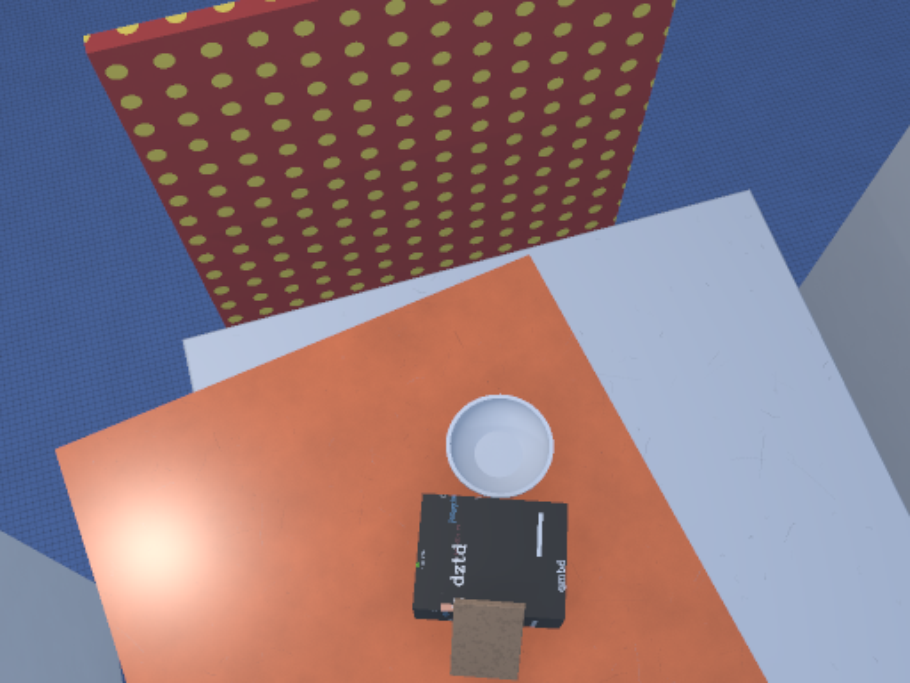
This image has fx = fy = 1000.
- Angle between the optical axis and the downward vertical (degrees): 24
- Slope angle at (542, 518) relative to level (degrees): 0
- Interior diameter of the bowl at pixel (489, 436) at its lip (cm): 8.1
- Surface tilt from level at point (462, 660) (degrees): 53
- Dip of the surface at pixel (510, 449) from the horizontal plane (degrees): 1
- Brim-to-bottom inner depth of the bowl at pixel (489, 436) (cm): 2.4
